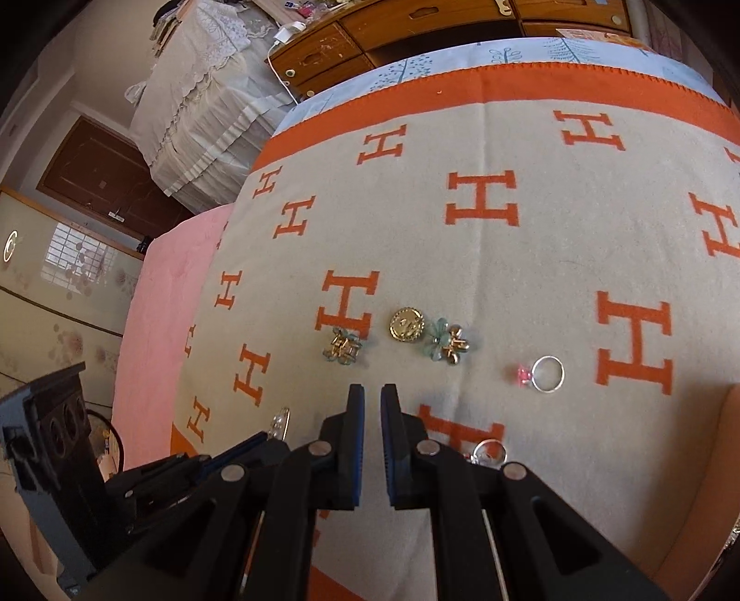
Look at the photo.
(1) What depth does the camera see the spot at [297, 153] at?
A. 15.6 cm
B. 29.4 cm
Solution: B. 29.4 cm
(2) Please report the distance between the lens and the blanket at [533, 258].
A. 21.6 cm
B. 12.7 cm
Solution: B. 12.7 cm
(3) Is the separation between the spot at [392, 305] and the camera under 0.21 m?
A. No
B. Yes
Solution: B. Yes
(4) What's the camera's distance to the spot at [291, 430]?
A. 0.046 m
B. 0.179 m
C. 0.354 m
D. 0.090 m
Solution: B. 0.179 m
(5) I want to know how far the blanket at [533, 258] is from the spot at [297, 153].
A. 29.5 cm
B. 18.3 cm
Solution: A. 29.5 cm
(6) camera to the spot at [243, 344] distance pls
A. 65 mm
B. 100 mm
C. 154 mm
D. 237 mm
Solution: D. 237 mm
